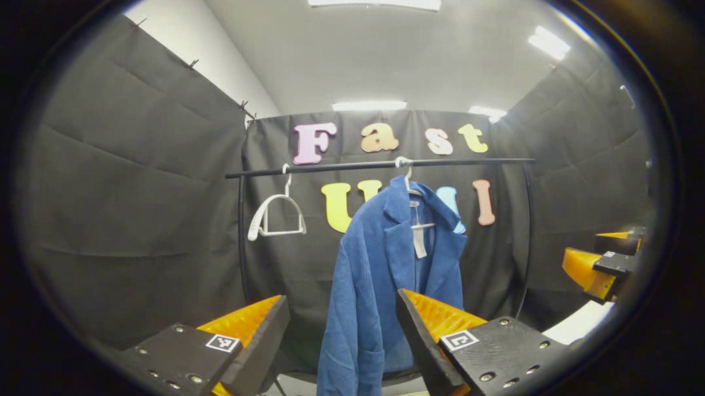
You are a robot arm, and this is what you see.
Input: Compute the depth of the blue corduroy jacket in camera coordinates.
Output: 14.9 inches
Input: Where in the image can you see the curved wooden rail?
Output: Curved wooden rail not found
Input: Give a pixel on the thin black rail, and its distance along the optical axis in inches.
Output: [375, 165], 20.7 inches
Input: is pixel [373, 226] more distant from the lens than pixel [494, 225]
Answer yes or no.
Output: No
